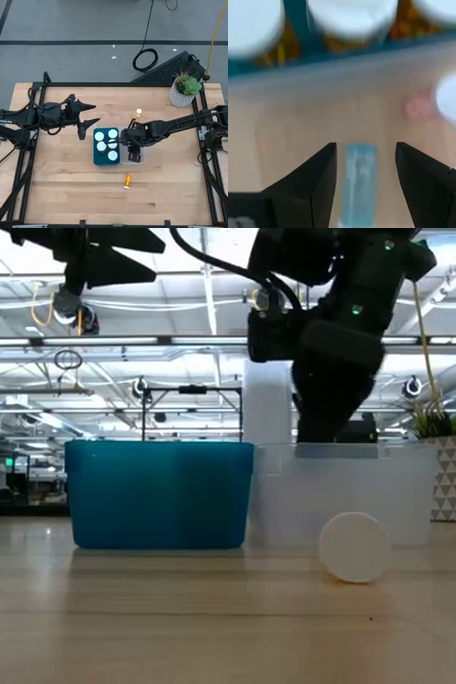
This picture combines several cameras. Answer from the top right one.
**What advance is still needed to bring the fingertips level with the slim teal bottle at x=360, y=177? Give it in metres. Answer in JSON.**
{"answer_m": 0.039}

